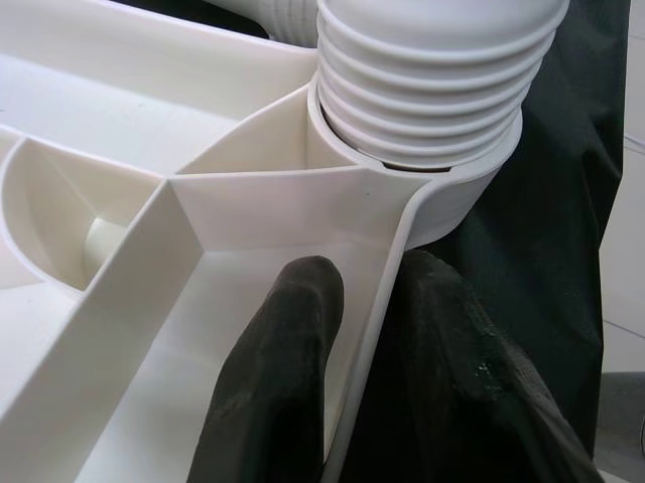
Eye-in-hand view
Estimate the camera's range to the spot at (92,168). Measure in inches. approx. 5.0 inches
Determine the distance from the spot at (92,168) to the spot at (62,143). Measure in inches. approx. 2.0 inches
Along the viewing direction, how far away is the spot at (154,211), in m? approx. 0.110 metres
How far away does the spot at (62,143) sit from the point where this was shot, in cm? approx. 16.3 centimetres
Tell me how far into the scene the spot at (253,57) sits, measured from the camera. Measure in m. approx. 0.144 metres
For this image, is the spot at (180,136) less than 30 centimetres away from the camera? yes
